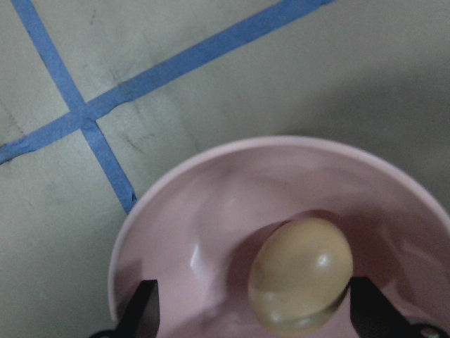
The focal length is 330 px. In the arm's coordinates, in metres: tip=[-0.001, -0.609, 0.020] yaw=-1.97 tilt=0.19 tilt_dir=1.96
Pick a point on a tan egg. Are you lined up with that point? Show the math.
Tan egg: at (302, 267)
Spot straight below the gripper: (252, 287)
Offset right in the picture ≈ 0.022 m
Offset up in the picture ≈ 0.020 m
Picture right, in the arm's axes = (cos(yaw), sin(yaw)) = (cos(-1.97), sin(-1.97)) = (-0.389, -0.921)
Picture up, in the arm's axes = (-sin(yaw), cos(yaw)) = (0.921, -0.389)
Move = offset right × picture right + offset up × picture up = 0.022 × (-0.389, -0.921) + 0.020 × (0.921, -0.389) = (0.010, -0.028) m
Target = tip + move = (-0.001, -0.609) + (0.010, -0.028) = (0.009, -0.637) m
Distance to move = √(0.010² + (-0.028)²) = 0.030 m
Lined up (within 0.02 m)? 0.030 ≥ 0.02, so no
